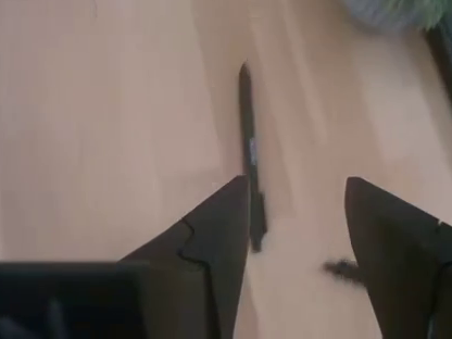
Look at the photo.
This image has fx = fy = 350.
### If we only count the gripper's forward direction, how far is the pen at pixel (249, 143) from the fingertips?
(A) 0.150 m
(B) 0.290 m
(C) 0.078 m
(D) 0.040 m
(A) 0.150 m

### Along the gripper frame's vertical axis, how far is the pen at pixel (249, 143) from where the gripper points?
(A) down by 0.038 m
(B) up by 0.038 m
(A) down by 0.038 m

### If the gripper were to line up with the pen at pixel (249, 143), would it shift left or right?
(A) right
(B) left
(B) left

